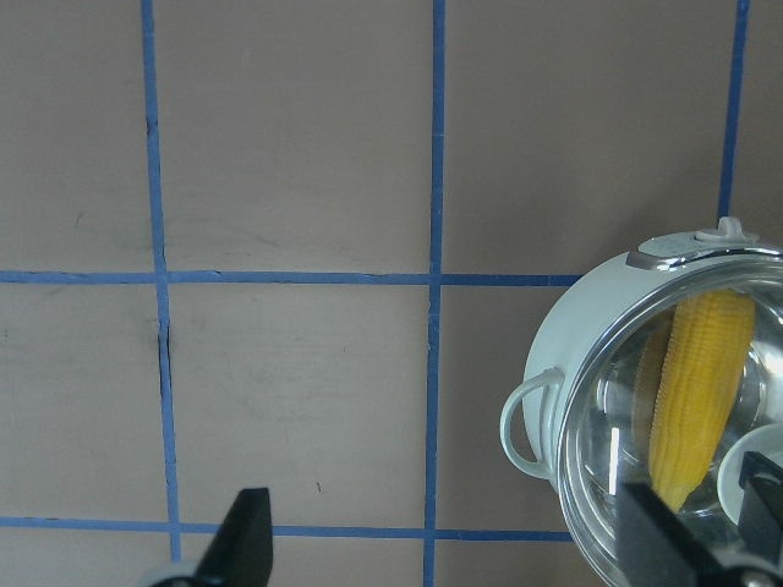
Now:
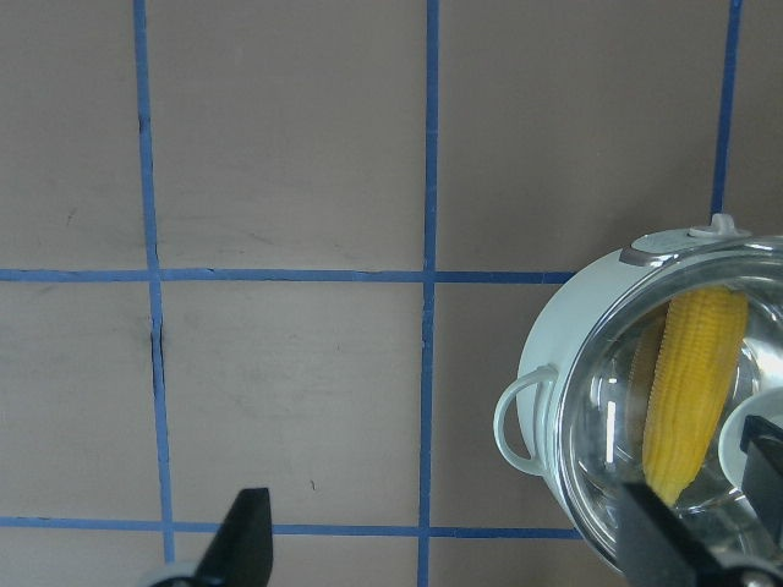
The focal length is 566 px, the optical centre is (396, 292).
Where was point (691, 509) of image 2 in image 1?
[698, 513]
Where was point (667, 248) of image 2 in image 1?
[674, 252]
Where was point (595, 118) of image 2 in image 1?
[601, 120]
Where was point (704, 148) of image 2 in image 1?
[711, 151]
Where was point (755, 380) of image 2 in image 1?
[762, 384]
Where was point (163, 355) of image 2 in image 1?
[170, 357]
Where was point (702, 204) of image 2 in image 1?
[709, 207]
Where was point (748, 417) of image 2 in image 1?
moved
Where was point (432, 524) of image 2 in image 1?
[438, 526]
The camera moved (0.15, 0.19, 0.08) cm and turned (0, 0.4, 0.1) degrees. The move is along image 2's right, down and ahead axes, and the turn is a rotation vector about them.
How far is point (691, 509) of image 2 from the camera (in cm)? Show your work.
In image 1: (698, 513)
Lens distortion: small
Without the rotation = (698, 513) rotated by (0, -0.4, -0.1) degrees = (693, 512)
Disparity in y = 512 − 509 = 3 px, too small to triangulate
Estimated depth ≈ 44.2 cm
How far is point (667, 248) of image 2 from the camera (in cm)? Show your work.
In image 1: (674, 252)
Lens distortion: small
Without the rotation = (674, 252) rotated by (0, -0.4, -0.1) degrees = (669, 252)
Disparity in y = 252 − 248 = 4 px, too small to triangulate
Estimated depth ≈ 38.1 cm
